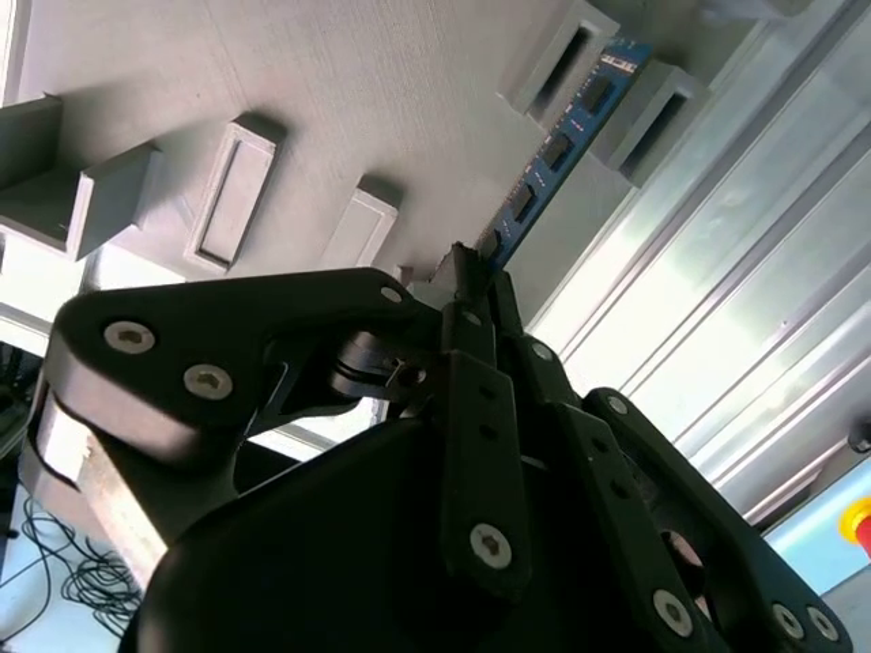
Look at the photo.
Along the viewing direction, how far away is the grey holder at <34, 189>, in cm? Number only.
18.7

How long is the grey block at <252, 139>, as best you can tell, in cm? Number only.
5.9

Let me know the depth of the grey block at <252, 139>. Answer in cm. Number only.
18.2

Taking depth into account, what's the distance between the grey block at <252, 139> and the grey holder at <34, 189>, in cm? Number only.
8.1

